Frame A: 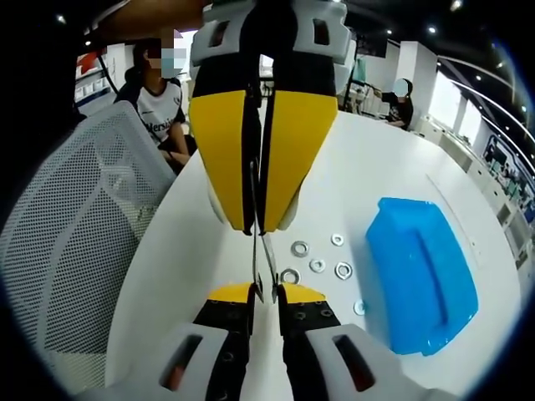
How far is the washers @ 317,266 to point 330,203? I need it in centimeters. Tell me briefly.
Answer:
Around 9.7 centimeters.
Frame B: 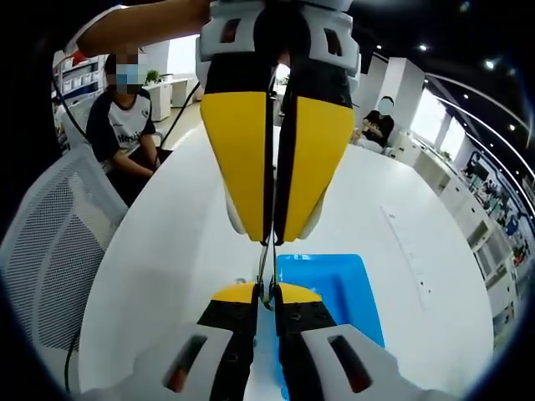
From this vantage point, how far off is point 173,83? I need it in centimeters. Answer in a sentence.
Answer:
That's 260.9 centimeters.
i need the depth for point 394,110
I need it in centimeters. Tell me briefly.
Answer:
About 278.0 centimeters from the camera.
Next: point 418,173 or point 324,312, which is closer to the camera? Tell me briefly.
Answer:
Point 324,312, by the look of it.
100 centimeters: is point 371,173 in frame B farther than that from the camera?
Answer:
no
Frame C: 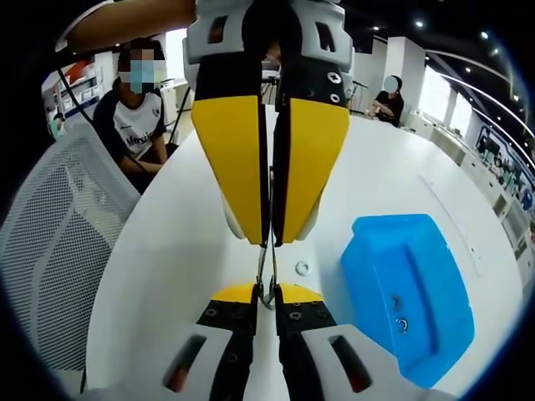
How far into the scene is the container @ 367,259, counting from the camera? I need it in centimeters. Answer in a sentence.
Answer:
The camera is 11.4 centimeters from the container @ 367,259.
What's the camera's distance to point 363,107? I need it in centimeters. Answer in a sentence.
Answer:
The depth is 346.3 centimeters.
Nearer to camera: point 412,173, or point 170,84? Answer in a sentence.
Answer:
The closer one is point 412,173.
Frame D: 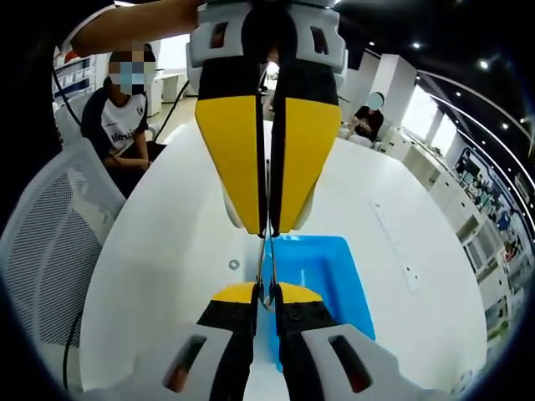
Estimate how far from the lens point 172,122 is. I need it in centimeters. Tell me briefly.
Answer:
228.5 centimeters.
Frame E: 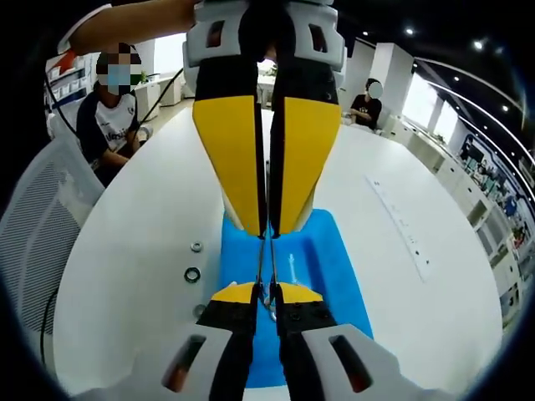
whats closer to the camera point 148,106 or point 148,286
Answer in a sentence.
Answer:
Point 148,286 is the nearer one.
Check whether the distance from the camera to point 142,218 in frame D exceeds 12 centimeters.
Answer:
yes
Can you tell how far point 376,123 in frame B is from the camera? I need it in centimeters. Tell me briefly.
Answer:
Estimated at 176.6 centimeters.
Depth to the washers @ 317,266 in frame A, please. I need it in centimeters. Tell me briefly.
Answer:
Around 16.4 centimeters.
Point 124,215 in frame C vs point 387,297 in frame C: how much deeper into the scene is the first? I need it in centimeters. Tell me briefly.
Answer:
Looks like 7.5 centimeters.
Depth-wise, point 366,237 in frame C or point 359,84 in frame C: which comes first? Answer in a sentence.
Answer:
Point 366,237 in frame C is closer.
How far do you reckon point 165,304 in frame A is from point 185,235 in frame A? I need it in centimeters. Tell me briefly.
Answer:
approx 8.0 centimeters
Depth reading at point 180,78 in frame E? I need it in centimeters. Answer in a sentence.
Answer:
The camera is 304.2 centimeters from point 180,78 in frame E.
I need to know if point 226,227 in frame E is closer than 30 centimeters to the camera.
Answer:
yes
